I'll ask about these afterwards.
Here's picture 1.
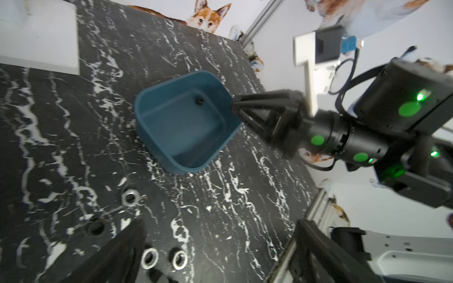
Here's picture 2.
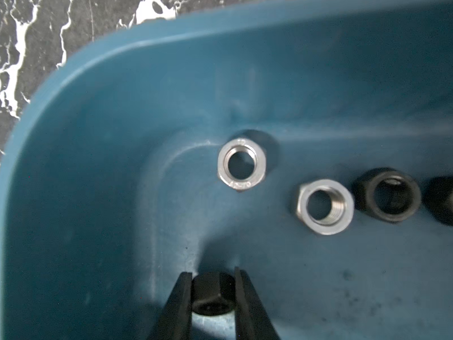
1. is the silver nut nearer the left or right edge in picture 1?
Left.
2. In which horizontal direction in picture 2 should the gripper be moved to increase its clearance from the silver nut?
Left.
